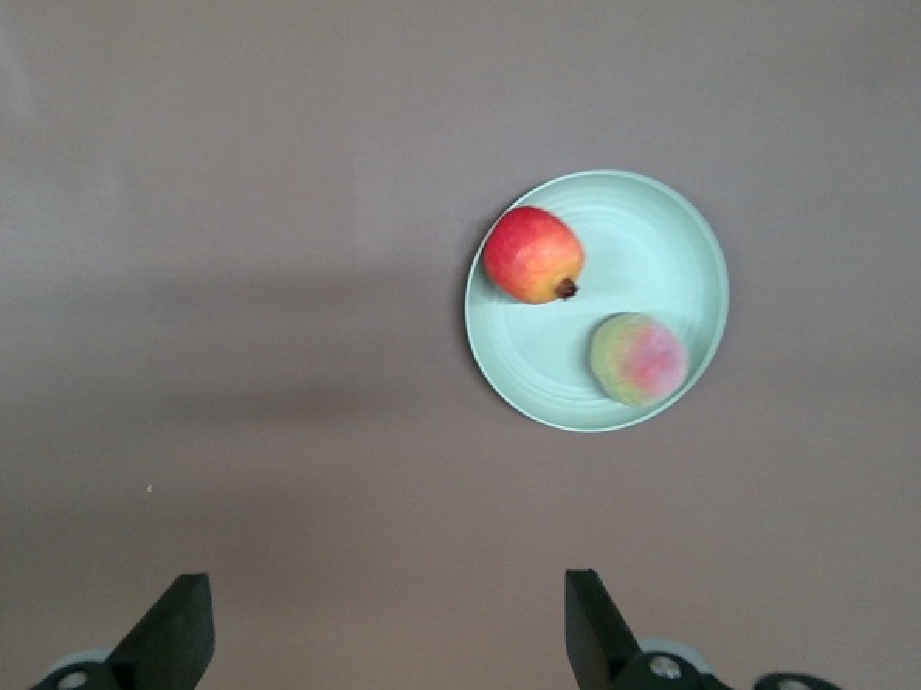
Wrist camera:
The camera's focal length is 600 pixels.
[request] Needed: the hand-frame displacement taking the fingertips to the green plate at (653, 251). Answer in centimeters.
[reply] Right: 21.0 cm, up: 11.3 cm and forward: 37.2 cm.
